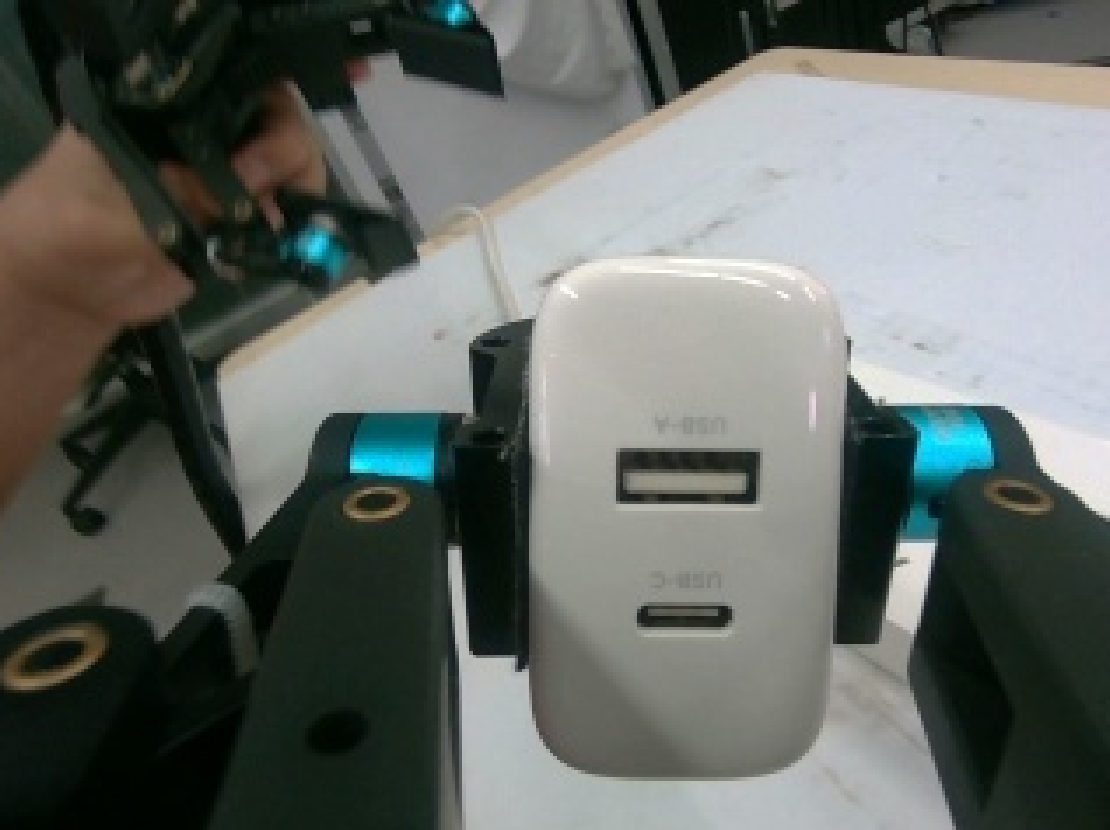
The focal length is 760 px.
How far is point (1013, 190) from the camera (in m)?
0.38
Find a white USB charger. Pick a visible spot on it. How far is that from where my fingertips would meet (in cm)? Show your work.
Where the fingertips would meet: pixel (651, 463), depth ~ 11.2 cm
White USB charger: pixel (688, 527), depth ~ 7.6 cm
Forward = object depth - fingertip depth = 7.6 - 11.2 = -3.6 cm
Right of the fingertips ~ 0.1 cm
Down from the fingertips ~ 0.4 cm
Straight-line distance = sqrt(forward**2 + right**2 + down**2) = sqrt((-3.6)**2 + 0.1**2 + 0.4**2) = 3.6 cm
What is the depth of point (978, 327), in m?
0.31
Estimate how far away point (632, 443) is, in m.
0.07
